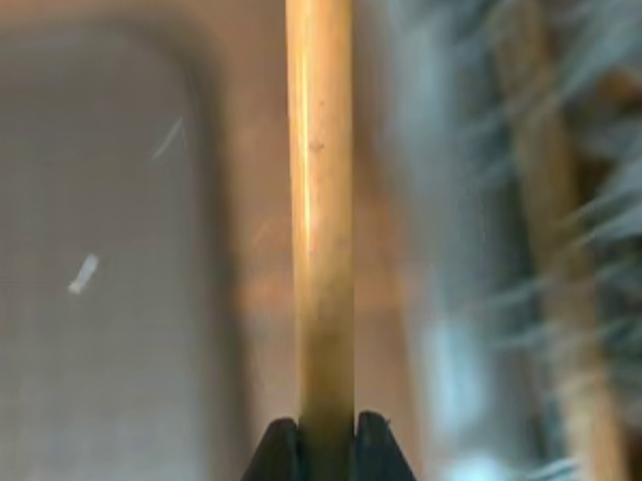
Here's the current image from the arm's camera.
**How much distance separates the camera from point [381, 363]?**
0.267 metres

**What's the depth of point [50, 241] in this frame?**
0.277 metres

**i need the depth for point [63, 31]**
0.289 metres

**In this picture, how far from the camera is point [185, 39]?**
0.290 metres

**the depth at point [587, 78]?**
0.273 metres

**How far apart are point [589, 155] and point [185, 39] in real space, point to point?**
0.170 metres

